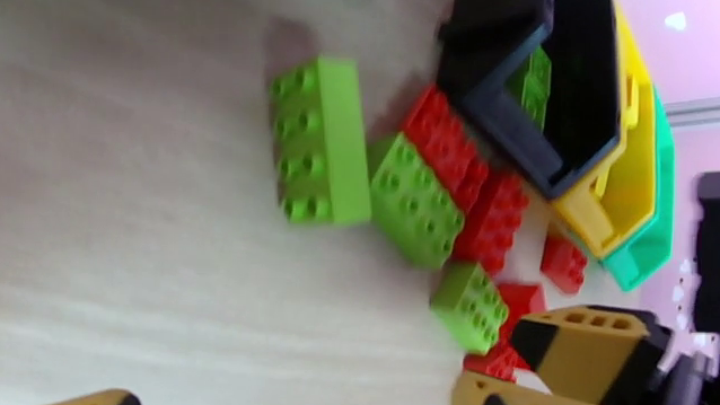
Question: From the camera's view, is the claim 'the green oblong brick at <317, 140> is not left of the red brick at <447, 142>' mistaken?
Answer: yes

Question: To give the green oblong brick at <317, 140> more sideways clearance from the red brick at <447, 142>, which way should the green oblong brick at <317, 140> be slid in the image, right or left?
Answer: left

